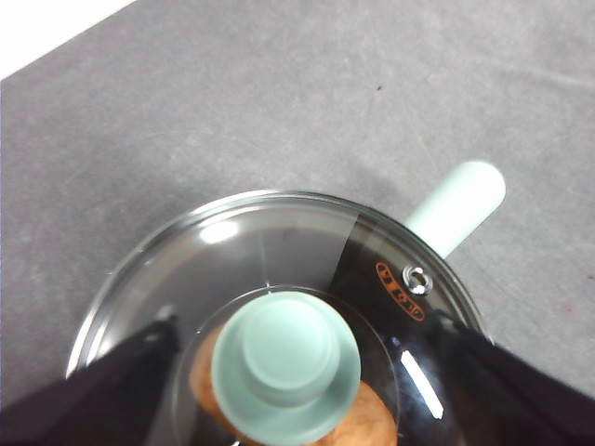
Question: How far from the camera would you say the lid at column 302, row 295 is (centimetres)? Round it.
Answer: approx. 14cm

